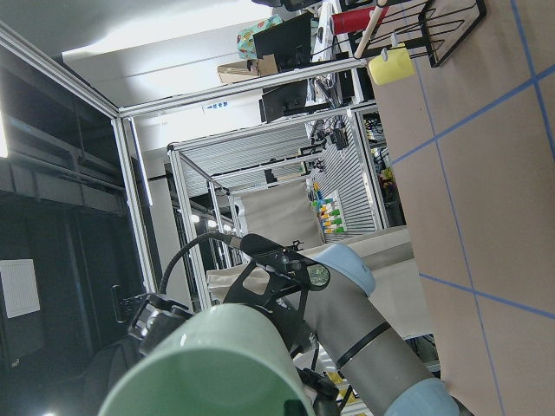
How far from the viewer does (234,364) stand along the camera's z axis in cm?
20.6

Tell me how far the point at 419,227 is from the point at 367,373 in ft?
3.109

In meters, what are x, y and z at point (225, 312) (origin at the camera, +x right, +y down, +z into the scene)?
(-0.025, 0.050, 0.190)

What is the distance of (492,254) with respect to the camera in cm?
87.9

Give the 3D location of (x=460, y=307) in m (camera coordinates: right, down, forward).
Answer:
(0.511, 0.281, 1.115)

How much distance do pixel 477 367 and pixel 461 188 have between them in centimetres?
52.3

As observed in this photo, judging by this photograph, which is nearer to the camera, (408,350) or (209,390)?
(209,390)

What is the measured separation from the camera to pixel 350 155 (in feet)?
7.338

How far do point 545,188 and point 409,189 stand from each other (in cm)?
65.1

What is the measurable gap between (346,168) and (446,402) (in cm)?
208.0

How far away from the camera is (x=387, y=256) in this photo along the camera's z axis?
6.301ft

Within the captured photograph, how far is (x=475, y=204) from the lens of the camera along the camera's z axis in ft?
2.957

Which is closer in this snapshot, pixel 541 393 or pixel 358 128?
pixel 541 393

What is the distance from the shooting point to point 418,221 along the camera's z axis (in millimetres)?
1292

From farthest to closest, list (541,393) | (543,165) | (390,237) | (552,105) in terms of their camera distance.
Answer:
(390,237) → (541,393) → (543,165) → (552,105)

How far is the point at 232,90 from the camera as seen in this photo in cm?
146.4

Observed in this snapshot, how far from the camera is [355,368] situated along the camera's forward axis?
1.433 ft

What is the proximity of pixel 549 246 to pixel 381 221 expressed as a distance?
1.380m

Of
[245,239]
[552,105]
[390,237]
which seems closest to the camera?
[245,239]

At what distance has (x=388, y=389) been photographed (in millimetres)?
418

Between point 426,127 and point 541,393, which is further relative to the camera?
point 426,127

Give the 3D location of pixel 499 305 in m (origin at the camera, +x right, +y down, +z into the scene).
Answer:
(0.498, 0.222, 0.895)

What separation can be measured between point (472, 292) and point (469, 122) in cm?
44.6
